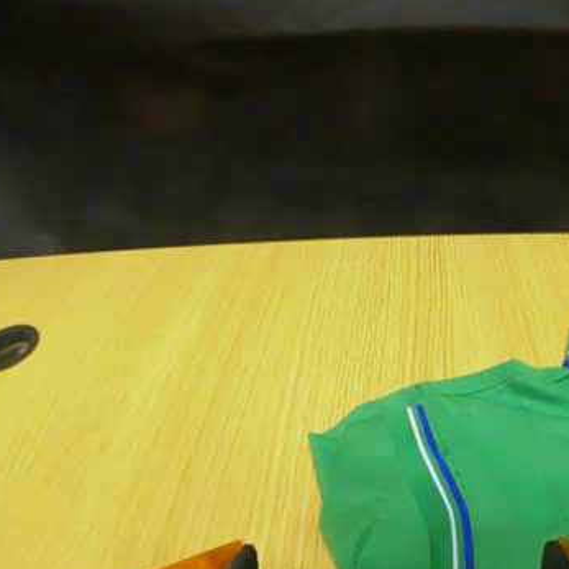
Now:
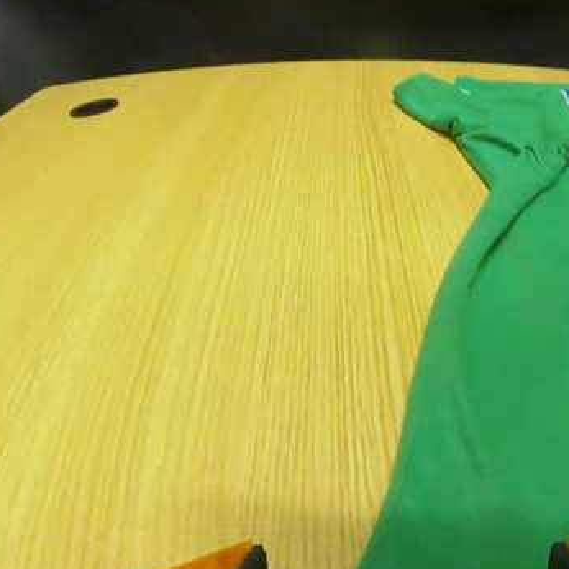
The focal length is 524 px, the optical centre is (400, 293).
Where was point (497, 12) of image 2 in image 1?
out of view
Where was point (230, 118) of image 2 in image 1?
[191, 412]
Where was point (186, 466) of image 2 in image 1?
out of view
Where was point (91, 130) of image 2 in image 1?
[3, 392]
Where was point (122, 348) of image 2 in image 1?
out of view
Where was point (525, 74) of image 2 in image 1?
out of view
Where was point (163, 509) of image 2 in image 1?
out of view
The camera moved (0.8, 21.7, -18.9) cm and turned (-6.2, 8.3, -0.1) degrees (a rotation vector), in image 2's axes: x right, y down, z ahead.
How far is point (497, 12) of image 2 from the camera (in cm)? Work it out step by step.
Same point in image 1: out of view, so can't triangulate
Depth ≈ 54.9 cm
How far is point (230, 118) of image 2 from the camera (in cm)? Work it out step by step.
Same point in image 1: (191, 412)
Lens distortion: too large to triangulate
Depth ≈ 42.4 cm
